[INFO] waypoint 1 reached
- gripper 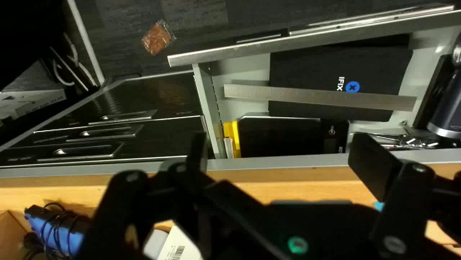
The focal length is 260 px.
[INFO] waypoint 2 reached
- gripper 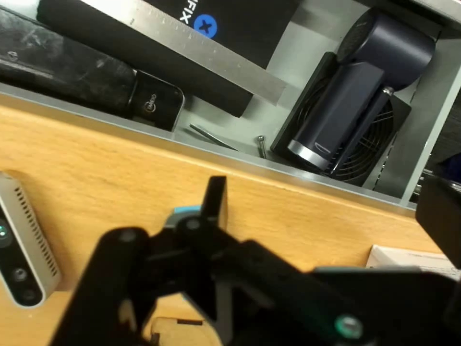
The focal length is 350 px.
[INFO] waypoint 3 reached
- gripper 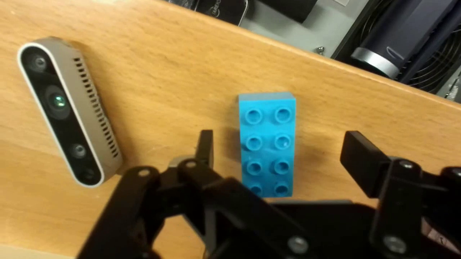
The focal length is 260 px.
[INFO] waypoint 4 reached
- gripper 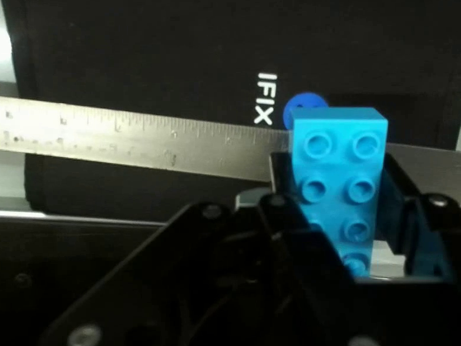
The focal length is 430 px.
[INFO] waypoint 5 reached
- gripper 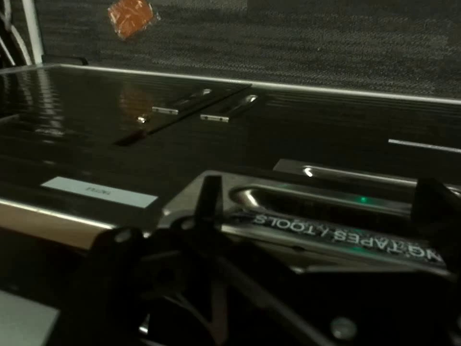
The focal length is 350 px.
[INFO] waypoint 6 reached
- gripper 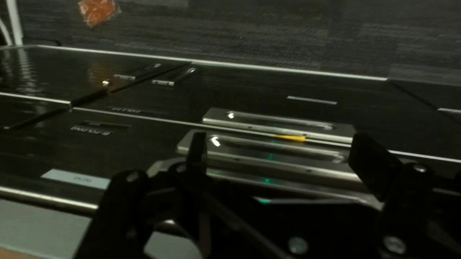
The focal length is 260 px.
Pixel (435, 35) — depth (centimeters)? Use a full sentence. From the viewpoint of this photo, pixel (435, 35) is 81.2 cm away.
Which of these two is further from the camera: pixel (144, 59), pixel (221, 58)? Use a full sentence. Of the two, pixel (144, 59) and pixel (221, 58), the farther is pixel (221, 58).
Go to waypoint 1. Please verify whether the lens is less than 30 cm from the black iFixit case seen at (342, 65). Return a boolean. false
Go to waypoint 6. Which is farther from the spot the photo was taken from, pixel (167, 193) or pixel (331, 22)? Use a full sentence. Out of pixel (167, 193) and pixel (331, 22), the one further from the camera is pixel (331, 22).
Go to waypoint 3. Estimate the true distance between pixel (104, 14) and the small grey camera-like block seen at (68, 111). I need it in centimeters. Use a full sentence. Going straight from pixel (104, 14) to the small grey camera-like block seen at (68, 111) covers 6.3 cm.
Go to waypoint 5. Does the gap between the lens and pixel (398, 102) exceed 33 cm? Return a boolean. true
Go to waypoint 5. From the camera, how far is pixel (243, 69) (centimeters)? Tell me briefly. From the lens, pixel (243, 69) is about 97.9 cm away.
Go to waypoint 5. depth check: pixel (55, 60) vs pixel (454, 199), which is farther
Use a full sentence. Of pixel (55, 60) and pixel (454, 199), the camera is farther from pixel (55, 60).
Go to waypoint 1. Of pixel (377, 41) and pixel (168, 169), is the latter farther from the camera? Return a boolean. false
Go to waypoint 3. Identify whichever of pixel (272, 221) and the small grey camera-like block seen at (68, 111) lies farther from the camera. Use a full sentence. Depth comparison of pixel (272, 221) and the small grey camera-like block seen at (68, 111): the farther is the small grey camera-like block seen at (68, 111).
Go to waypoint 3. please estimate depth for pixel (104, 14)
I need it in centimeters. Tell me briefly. Pixel (104, 14) is at a depth of 16.2 cm.
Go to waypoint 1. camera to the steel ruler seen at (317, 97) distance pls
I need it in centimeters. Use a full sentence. Judging by eye, the steel ruler seen at (317, 97) is 45.3 cm from the camera.
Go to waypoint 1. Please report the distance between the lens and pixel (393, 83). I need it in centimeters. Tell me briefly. Pixel (393, 83) appears at a camera distance of 41.3 cm.
